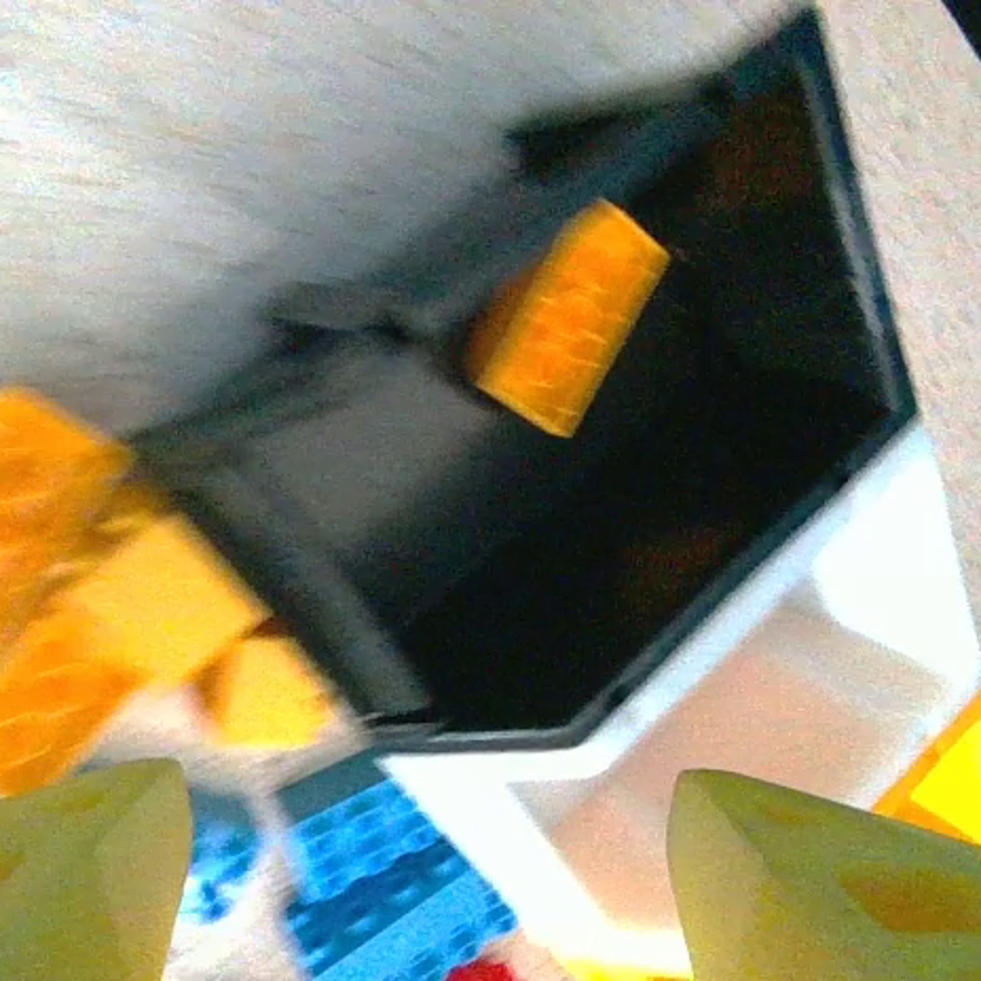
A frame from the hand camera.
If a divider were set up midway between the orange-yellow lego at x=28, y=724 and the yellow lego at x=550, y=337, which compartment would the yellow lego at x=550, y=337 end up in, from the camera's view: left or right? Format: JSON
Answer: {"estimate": "right"}
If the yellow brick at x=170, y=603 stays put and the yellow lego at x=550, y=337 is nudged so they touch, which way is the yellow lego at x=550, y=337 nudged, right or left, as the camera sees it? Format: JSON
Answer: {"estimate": "left"}
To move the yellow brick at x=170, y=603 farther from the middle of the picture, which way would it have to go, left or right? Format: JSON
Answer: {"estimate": "left"}
